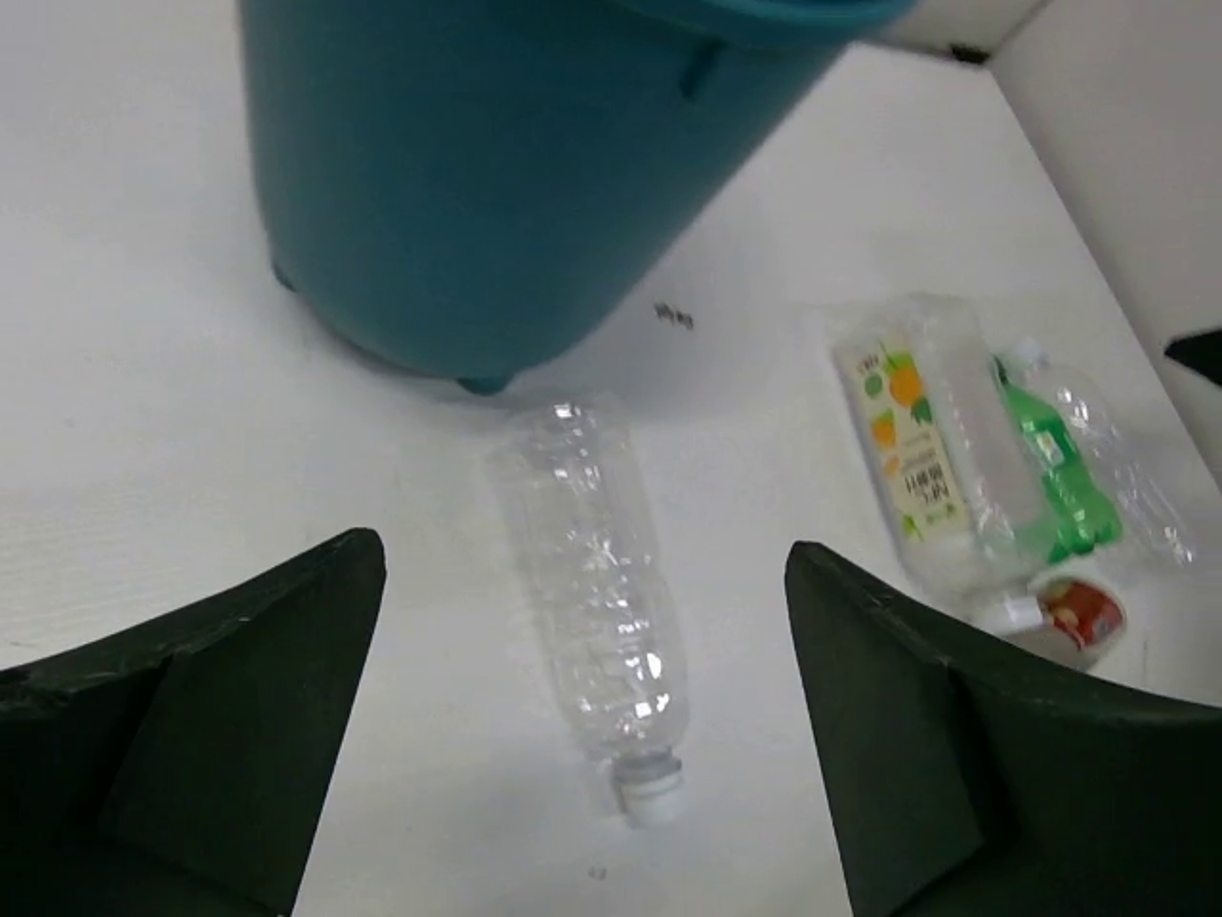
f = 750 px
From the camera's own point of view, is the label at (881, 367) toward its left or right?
right
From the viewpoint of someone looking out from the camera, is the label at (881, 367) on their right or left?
right
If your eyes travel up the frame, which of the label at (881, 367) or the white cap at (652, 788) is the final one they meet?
the label
